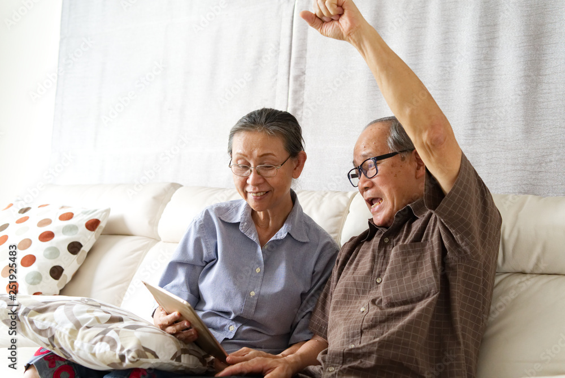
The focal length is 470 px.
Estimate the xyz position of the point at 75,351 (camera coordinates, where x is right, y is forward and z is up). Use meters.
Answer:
(-0.49, 1.12, -0.39)

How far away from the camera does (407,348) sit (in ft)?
3.64

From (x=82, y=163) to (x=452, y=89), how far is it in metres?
2.34

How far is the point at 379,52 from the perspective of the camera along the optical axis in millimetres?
1084

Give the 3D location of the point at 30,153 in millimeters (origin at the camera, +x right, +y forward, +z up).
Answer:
(-1746, 3230, 244)

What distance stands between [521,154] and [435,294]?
914 mm

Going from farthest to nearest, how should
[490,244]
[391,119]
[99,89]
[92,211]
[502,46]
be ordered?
1. [99,89]
2. [92,211]
3. [502,46]
4. [391,119]
5. [490,244]

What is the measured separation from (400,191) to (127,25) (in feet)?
7.76

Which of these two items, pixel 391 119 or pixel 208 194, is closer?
pixel 391 119

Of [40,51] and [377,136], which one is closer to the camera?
[377,136]

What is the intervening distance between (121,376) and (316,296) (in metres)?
0.63

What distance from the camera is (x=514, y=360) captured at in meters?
1.23

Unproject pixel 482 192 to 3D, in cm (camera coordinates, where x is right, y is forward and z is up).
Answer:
(49, 115, -1)

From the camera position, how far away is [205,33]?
8.78ft

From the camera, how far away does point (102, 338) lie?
3.65 ft

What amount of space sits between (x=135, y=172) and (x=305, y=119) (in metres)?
1.18

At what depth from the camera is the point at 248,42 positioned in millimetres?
2510

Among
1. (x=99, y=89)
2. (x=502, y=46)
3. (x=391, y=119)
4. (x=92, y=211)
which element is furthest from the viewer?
(x=99, y=89)

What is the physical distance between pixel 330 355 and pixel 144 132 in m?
2.05

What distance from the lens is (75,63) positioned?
317 centimetres

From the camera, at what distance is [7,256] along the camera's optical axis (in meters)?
2.05

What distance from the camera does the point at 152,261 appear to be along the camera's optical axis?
209cm

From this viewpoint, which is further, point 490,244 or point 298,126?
point 298,126
